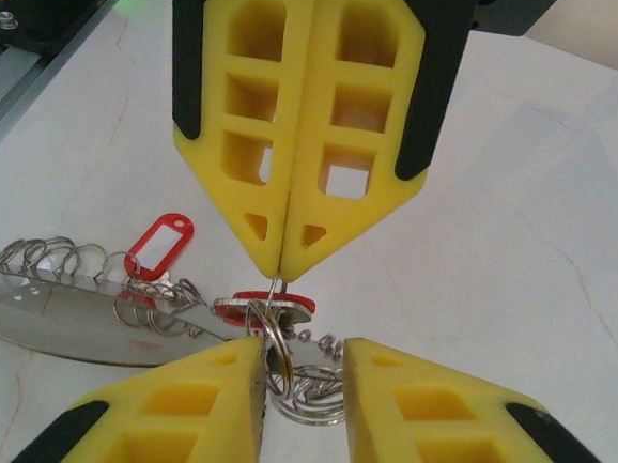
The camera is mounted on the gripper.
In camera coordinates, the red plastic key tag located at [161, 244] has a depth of 9.3 in.
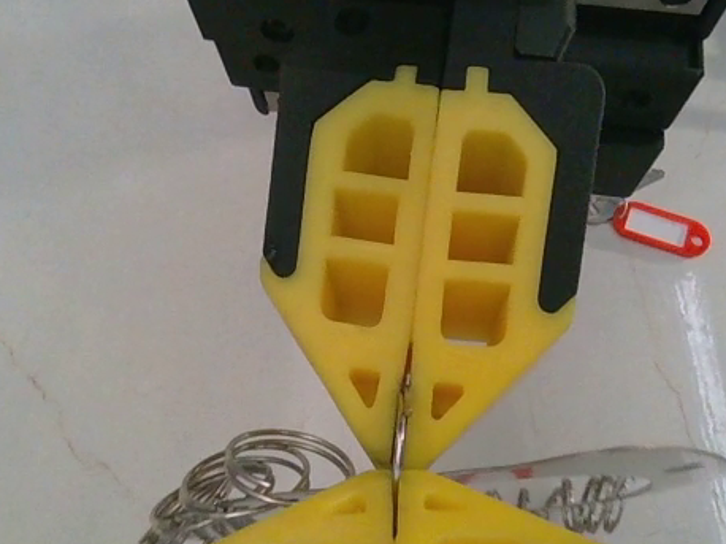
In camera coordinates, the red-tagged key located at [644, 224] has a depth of 12.6 in.
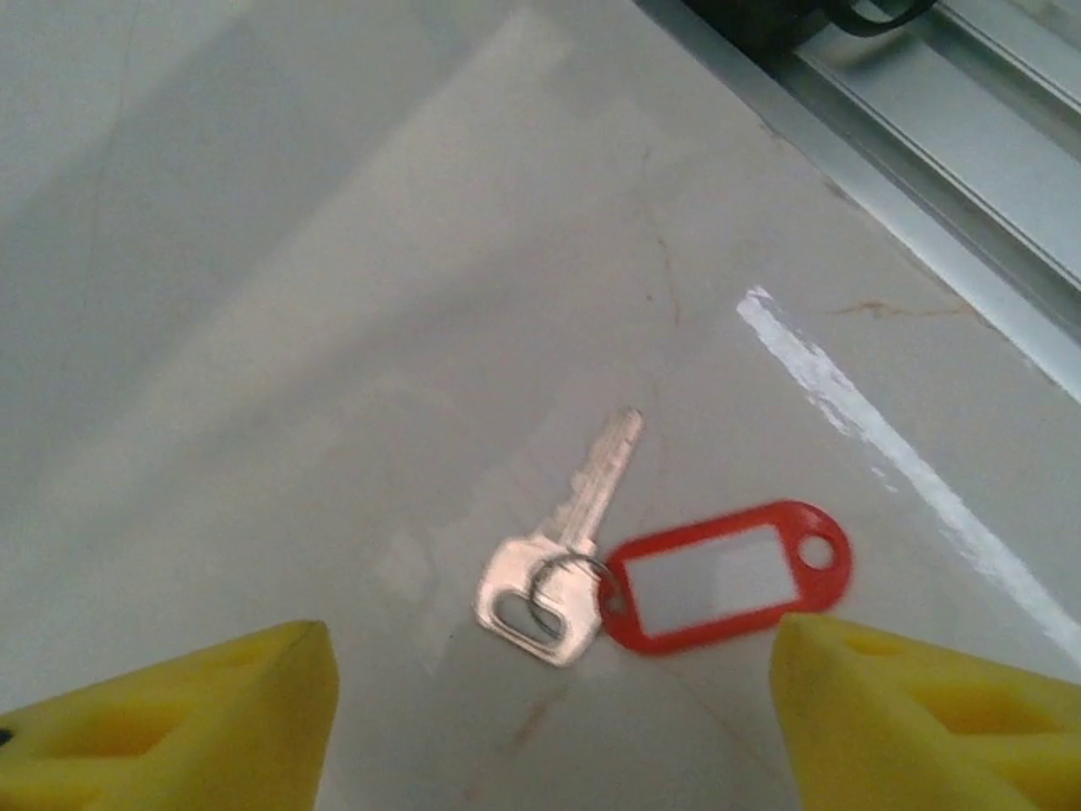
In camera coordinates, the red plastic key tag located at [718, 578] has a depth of 5.0 in.
